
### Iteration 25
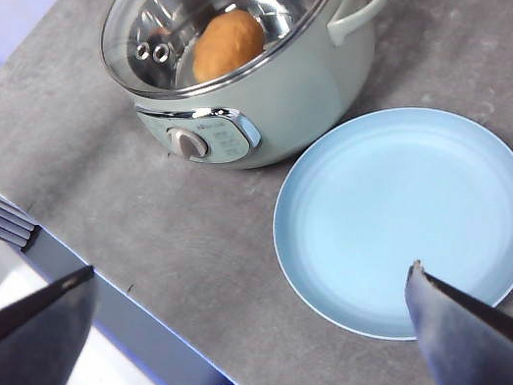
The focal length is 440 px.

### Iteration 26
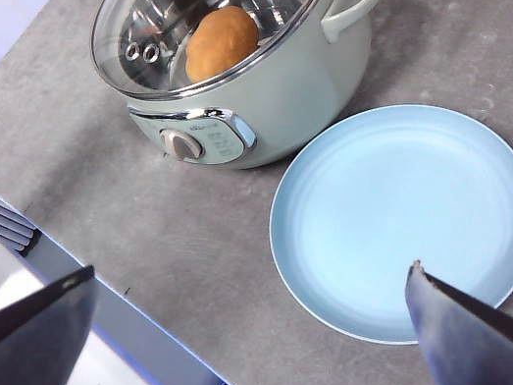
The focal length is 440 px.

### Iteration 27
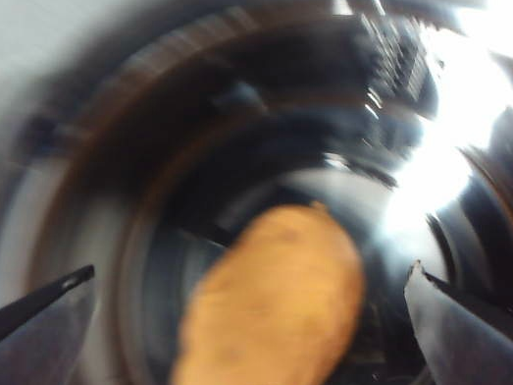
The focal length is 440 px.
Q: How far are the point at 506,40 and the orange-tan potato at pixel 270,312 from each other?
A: approx. 12.0 centimeters
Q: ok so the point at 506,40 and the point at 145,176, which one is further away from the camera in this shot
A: the point at 145,176
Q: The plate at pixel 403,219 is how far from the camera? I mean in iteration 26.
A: approx. 36.2 centimeters
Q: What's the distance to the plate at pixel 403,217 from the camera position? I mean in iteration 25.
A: approx. 37.0 centimeters
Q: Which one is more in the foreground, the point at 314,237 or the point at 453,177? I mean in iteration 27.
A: the point at 314,237
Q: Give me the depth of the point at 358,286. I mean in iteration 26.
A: approx. 35.2 centimeters
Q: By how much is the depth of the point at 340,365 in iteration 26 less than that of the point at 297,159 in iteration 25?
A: 10.7 centimeters
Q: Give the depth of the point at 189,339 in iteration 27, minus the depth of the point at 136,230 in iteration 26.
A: -32.3 centimeters
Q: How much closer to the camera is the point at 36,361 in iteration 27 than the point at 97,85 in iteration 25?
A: 54.8 centimeters
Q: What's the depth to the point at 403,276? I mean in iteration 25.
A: approx. 34.8 centimeters
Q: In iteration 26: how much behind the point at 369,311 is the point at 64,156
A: approx. 25.3 centimeters
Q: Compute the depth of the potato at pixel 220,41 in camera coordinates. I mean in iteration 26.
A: approx. 40.2 centimeters
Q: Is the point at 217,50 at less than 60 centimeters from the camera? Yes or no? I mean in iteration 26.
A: yes
